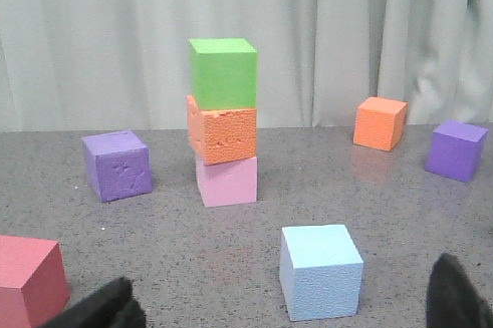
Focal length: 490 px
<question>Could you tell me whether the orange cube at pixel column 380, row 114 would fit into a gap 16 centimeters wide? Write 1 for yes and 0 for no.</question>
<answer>1</answer>
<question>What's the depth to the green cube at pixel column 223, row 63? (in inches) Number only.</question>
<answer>19.5</answer>
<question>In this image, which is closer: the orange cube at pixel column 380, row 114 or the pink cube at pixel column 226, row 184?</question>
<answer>pink cube</answer>
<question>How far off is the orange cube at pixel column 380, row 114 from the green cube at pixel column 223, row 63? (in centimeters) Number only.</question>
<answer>30.2</answer>
